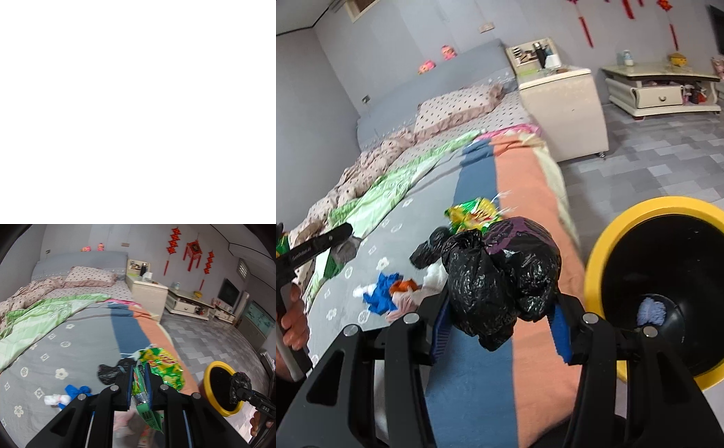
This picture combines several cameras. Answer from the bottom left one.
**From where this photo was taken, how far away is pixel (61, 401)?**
18.6 centimeters.

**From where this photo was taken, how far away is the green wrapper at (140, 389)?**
10.4 centimeters.

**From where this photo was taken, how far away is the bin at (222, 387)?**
39.4 centimeters.

